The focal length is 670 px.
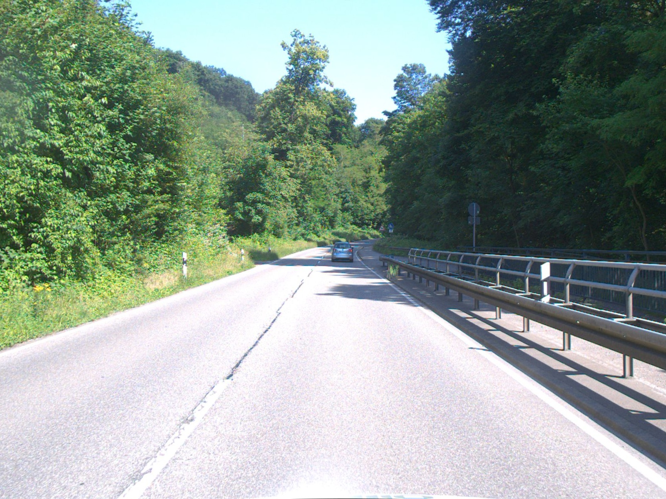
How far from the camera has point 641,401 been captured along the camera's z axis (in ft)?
20.5

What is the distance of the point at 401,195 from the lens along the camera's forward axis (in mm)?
79805

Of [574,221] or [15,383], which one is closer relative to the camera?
[15,383]

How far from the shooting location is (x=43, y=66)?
48.2ft

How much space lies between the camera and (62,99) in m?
16.4

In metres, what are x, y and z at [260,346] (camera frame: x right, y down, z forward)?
(-1.11, 1.42, 10.35)

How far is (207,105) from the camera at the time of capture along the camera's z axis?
76.8 feet

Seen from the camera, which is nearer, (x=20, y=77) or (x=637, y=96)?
(x=20, y=77)

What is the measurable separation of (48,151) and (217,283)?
436 inches

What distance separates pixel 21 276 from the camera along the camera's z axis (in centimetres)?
1426

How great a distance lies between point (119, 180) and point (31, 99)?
6696 mm

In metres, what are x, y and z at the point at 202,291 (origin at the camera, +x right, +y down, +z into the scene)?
(-4.22, 1.29, 21.83)

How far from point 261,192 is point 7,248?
4956 cm

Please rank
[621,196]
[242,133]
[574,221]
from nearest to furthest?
[621,196]
[574,221]
[242,133]

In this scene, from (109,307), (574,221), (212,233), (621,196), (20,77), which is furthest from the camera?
(212,233)

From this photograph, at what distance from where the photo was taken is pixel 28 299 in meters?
13.3

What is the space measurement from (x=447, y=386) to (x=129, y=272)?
53.9ft

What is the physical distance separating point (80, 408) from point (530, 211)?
31.0 m

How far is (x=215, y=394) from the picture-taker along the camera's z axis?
7.08 meters

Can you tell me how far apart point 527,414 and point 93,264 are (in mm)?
13802

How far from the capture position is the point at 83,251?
1724 centimetres

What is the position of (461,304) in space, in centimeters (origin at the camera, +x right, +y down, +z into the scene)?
(315, 128, 1646)

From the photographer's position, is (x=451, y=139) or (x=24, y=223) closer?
(x=24, y=223)
